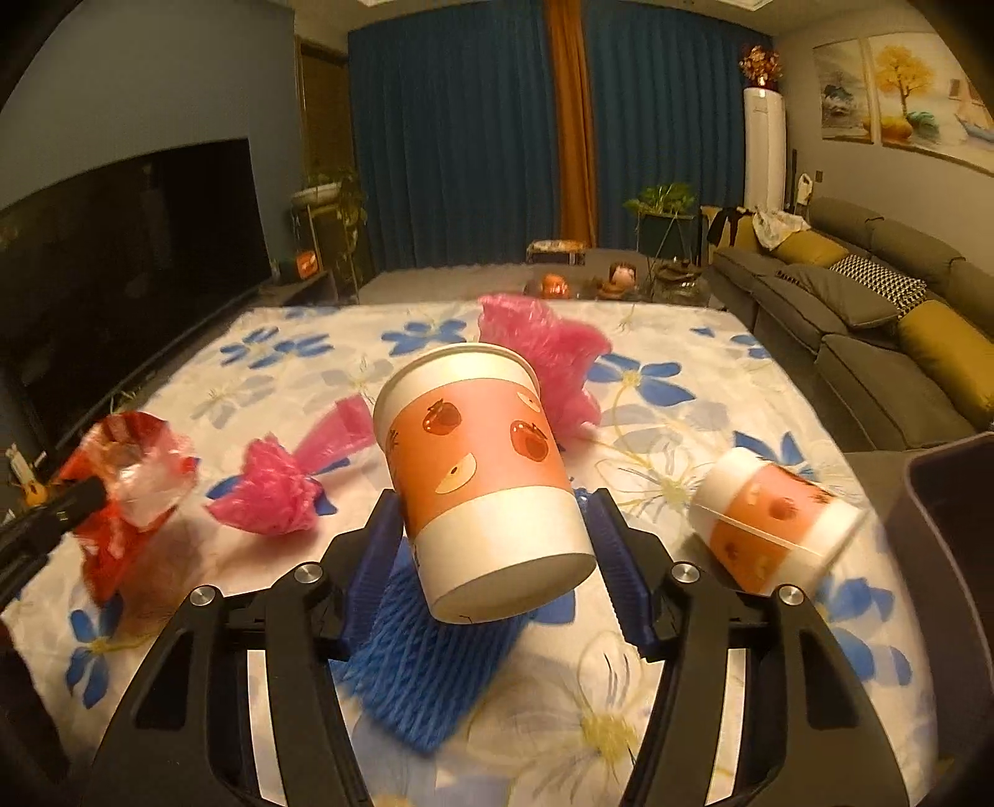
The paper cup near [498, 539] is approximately 4.8 cm in width.
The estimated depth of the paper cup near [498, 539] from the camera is 8.8 cm.
